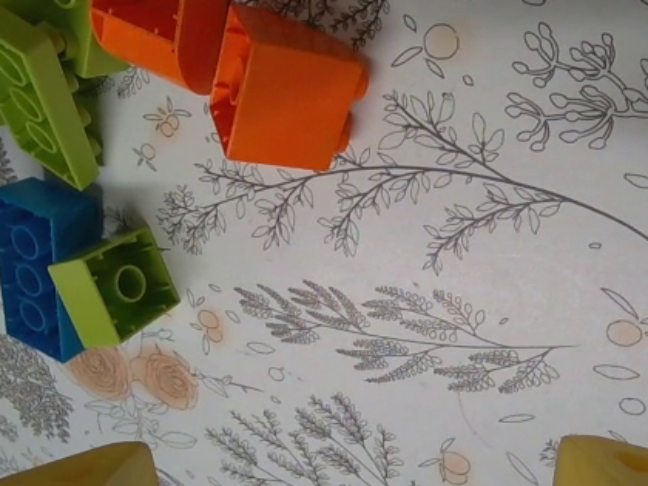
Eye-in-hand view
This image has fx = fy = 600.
The orange legos at pixel (290,84) and point (315,176) sit about 40mm from each other.
The distance from the camera to point (315,176) minus the distance to the orange legos at pixel (290,84) comes out to 35mm.
The distance between the lens and point (165,259) is 223mm.
Looking through the camera, point (639,20) is about 128mm away.
Between point (619,74) and point (295,332), the one that lies farther from the camera is point (295,332).
The estimated distance from point (165,259) to point (619,74) is 160mm.
Point (43,301) has a depth from the camera of 232mm.
